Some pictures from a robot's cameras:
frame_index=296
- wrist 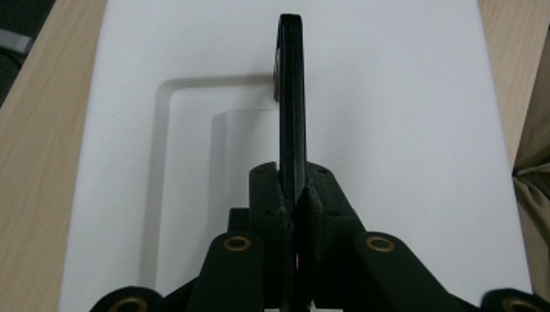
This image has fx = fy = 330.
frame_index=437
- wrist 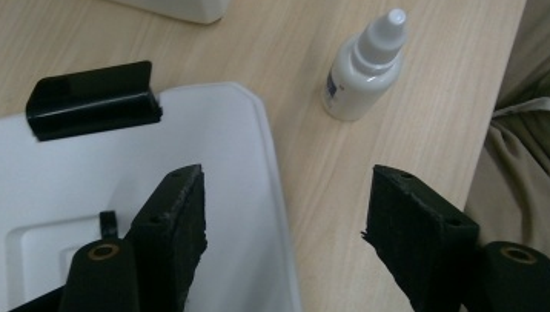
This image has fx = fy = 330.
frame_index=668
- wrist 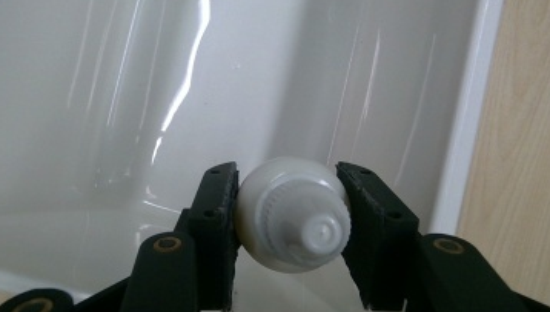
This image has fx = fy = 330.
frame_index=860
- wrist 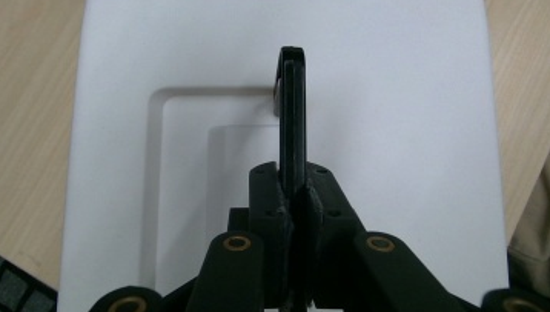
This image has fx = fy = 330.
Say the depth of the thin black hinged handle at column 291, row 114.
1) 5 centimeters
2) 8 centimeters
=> 2
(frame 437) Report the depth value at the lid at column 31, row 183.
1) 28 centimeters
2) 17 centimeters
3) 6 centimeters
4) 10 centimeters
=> 2
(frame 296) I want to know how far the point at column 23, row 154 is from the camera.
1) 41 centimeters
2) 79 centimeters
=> 1
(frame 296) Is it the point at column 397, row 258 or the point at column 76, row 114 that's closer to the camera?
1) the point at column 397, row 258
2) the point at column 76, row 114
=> 1
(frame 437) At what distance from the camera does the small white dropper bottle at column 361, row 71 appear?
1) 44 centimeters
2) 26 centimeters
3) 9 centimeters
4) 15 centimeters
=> 4
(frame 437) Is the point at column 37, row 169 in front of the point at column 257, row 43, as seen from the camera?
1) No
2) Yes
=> 2
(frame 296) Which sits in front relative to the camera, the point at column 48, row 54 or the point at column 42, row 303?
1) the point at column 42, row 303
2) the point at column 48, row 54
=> 1
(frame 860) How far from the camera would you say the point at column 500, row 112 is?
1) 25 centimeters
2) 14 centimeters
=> 1
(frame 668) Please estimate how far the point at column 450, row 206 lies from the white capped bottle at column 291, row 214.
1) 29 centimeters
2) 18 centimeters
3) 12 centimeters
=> 2
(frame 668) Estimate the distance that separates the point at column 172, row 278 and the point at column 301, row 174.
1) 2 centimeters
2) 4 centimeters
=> 2
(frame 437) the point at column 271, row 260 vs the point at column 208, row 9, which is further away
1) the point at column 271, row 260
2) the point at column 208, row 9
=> 2
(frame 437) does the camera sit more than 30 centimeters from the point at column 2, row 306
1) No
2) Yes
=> 1
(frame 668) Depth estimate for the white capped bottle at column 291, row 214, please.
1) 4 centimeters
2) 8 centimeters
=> 2
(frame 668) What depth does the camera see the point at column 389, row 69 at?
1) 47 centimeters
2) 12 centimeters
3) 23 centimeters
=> 3
